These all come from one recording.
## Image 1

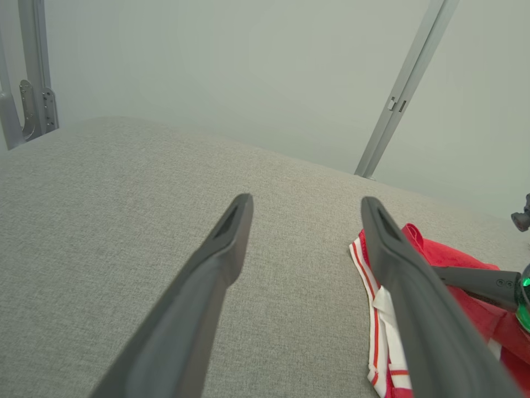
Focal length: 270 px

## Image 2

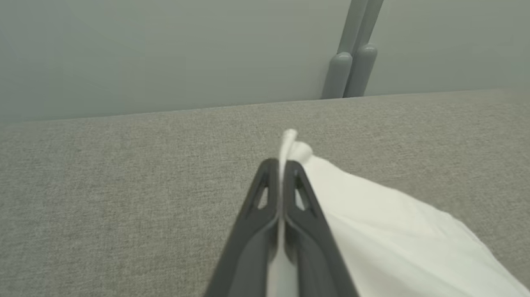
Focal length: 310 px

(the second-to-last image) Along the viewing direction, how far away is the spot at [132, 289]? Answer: About 9.1 inches from the camera.
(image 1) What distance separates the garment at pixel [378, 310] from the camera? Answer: The garment at pixel [378, 310] sits about 10.0 inches away.
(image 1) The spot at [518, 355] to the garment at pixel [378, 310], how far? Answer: It comes to 5.2 inches.
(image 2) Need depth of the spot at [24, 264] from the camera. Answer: The depth is 5.9 inches.
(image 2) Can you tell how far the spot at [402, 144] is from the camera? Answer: Roughly 8.8 inches.
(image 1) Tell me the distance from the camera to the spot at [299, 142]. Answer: Depth: 31.1 inches.
